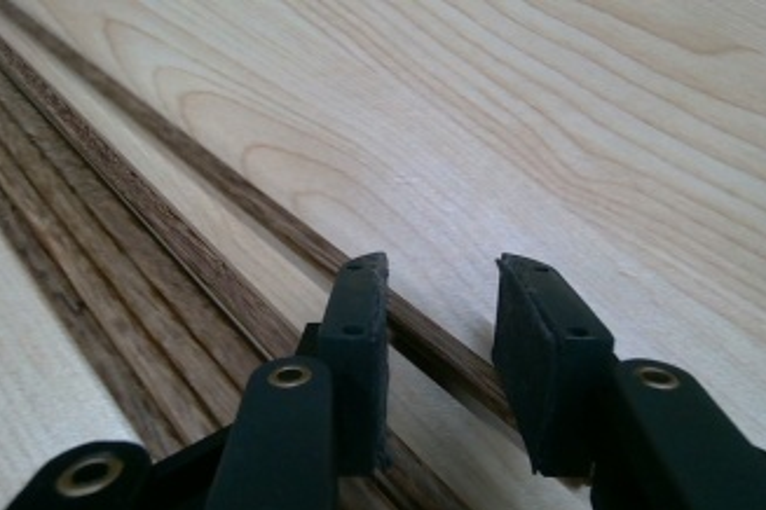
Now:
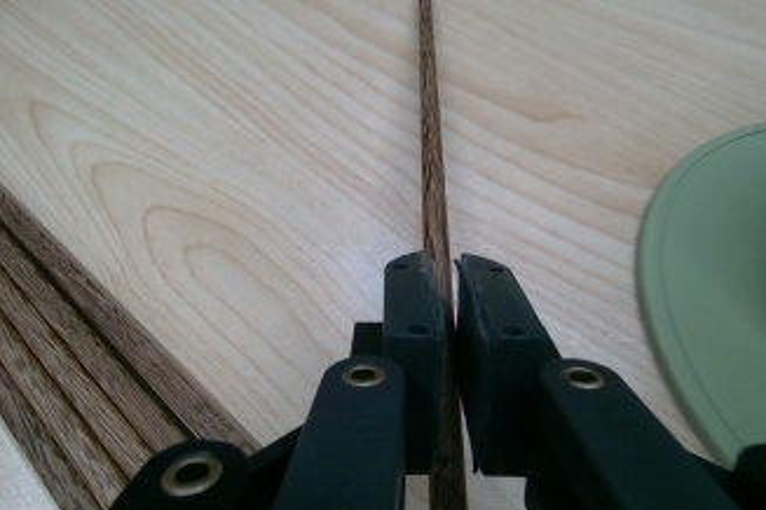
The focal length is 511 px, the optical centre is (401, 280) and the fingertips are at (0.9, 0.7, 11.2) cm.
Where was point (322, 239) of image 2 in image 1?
[453, 189]
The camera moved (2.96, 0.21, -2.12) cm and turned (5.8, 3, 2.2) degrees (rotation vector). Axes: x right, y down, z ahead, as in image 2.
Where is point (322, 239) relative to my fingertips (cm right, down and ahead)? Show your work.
In image 1: (453, 189)
Lens distortion: small
With the camera's turn undone = (453, 189) rotated by (-5.8, -3, -2.2) degrees = (423, 240)
Disparity in x = 423 - 322 = 101 px
Pixels from centre = 423 - 401 = 22 px
Depth = (focal length * move right - pixels from centre * move ahead) / disparity = (511 * 2.96 - 22 * (-2.12)) / 101 = (1512.56 - (-46.64)) / 101 = 1559.2 / 101 = 15.4 cm
Right of the camera = (x - centre x) * depth / focal length = (322 - 401) * 15.4 / 511 = -2.4 cm
Down from the camera = (y - centre y) * depth / focal length = (239 - 280) * 15.4 / 511 = -1.2 cm
From the fingertips = (right, down, depth) - fingertips = (-2.4, -1.2, 15.4) - (0.9, 0.7, 11.2) = (-3.3, -1.9, 4.2) cm
Between the fingers? no
